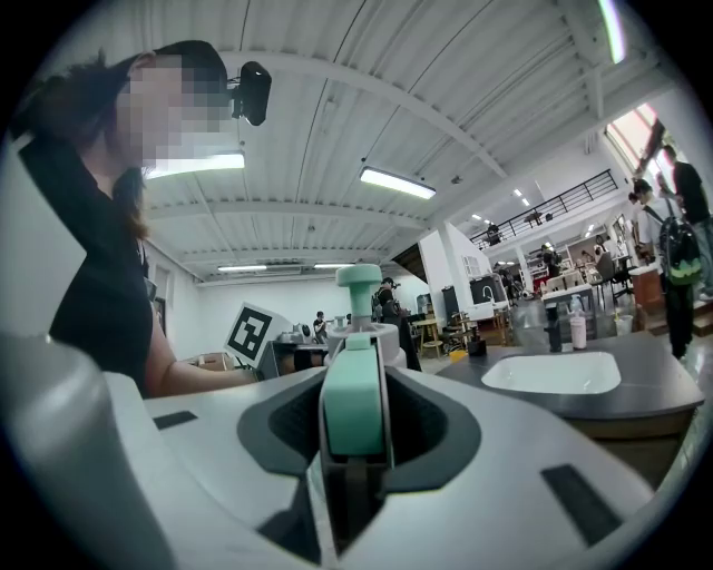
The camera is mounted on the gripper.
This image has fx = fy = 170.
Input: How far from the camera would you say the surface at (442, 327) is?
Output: 11.5 ft
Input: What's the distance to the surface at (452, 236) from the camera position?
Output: 10.5 ft
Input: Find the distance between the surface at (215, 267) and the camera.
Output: 12.2 ft
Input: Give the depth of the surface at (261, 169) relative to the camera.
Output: 5.2 ft
